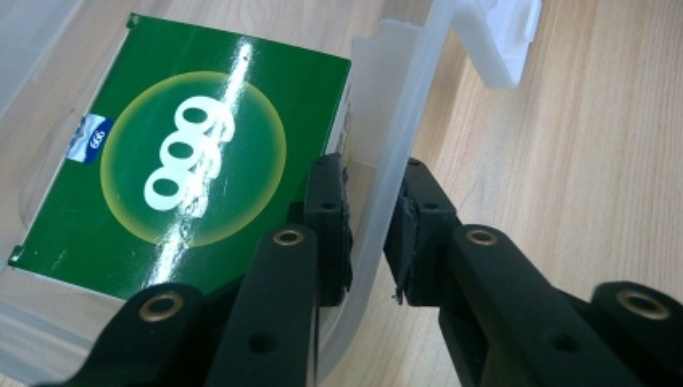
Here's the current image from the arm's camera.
Verify: the green packet at (x=184, y=162) has smaller depth from the camera than the spot at (x=414, y=234).
a. Yes b. No
b
depth from camera for the spot at (x=94, y=76)
a. 20.3 cm b. 14.1 cm
a
What's the depth of the spot at (x=651, y=70) in this frame?
a. 31.5 cm b. 19.3 cm
b
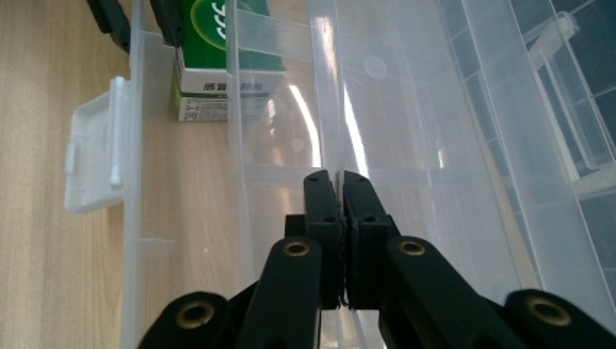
Verify: the spot at (x=314, y=226) has smaller depth from the camera than the spot at (x=138, y=263).
a. No b. Yes
b
depth from camera for the spot at (x=77, y=198)
a. 18.9 cm b. 87.7 cm c. 40.7 cm
a
What's the depth of the spot at (x=182, y=18) in this frame?
a. 23.7 cm b. 45.6 cm
a
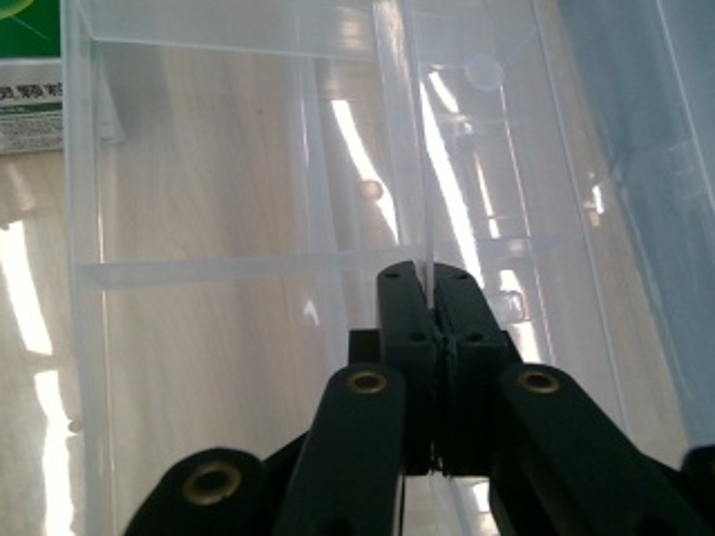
depth from camera for the spot at (x=164, y=391)
a. 25.6 cm b. 237.2 cm c. 112.9 cm d. 53.7 cm
a
What's the depth of the spot at (x=112, y=358) in this frame?
a. 25.3 cm b. 52.4 cm
a
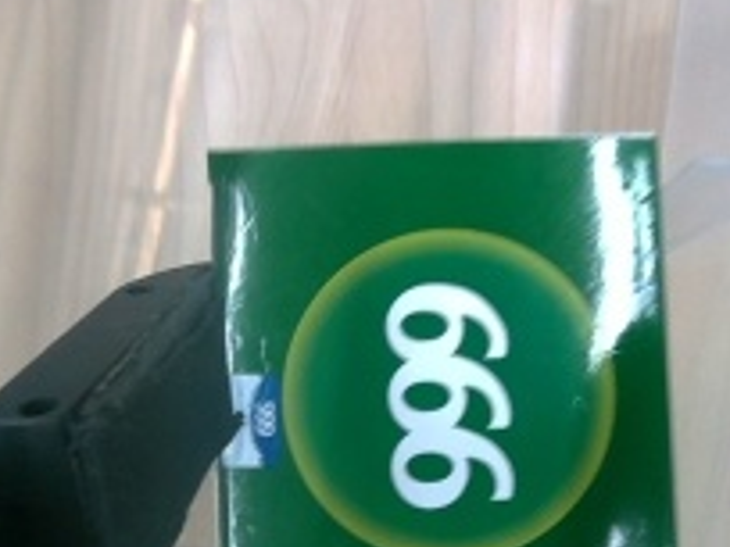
depth from camera for the green box at (x=449, y=420)
a. 7.4 cm b. 4.2 cm c. 22.4 cm d. 12.8 cm
d
What's the depth of the spot at (x=424, y=545) in this frame?
a. 22.0 cm b. 12.6 cm
b
